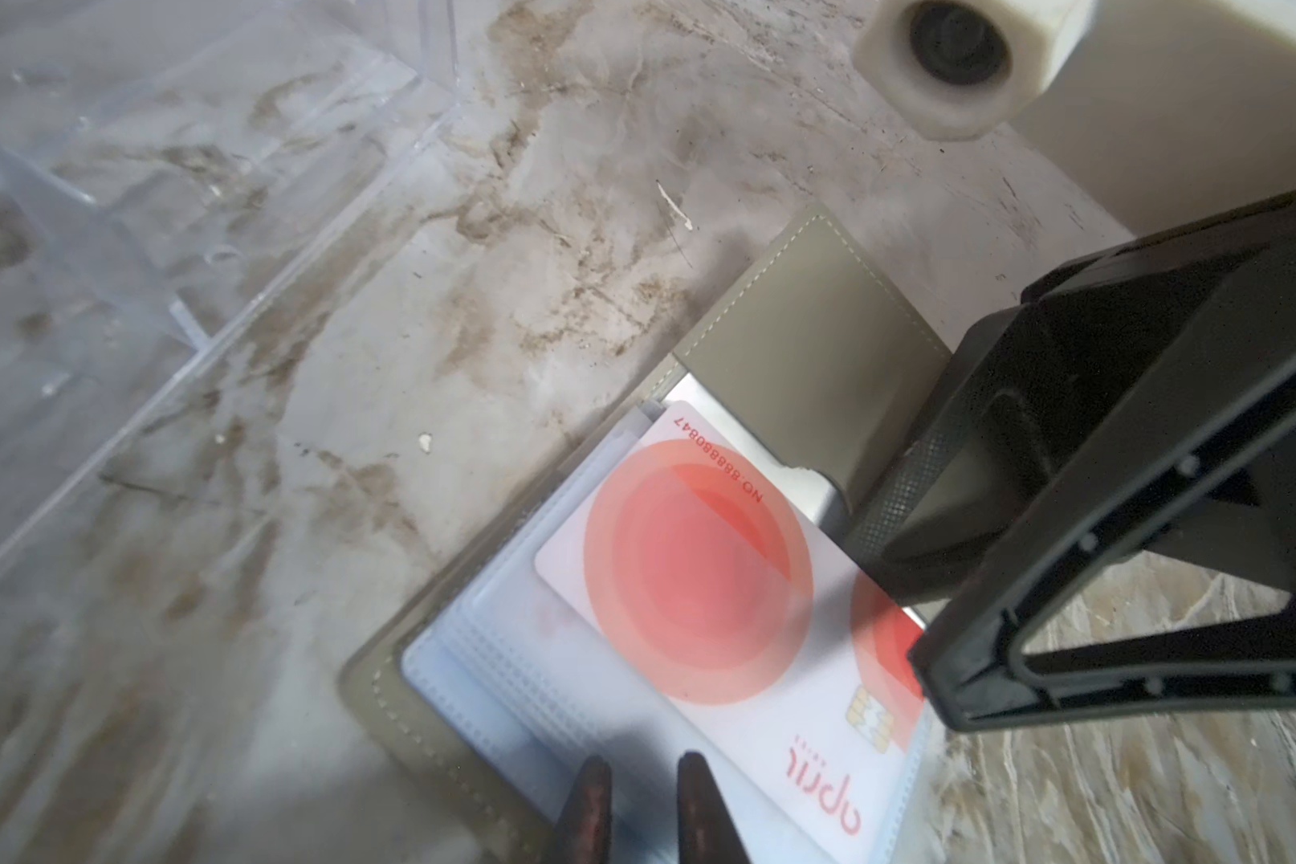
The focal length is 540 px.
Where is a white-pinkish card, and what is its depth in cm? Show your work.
Pixel: (693, 567)
Edges: (605, 481), (901, 767)
Apparent span = sqrt((901 - 605)^2 + (767 - 481)^2) = 412 px
Real span ≈ 8.6 cm
Depth = focal length * real span / apparent span = 540 * 8.6 / 412 = 11.3 cm
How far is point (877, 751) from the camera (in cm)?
11.6
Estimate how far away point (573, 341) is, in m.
0.141
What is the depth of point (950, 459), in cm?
13.3
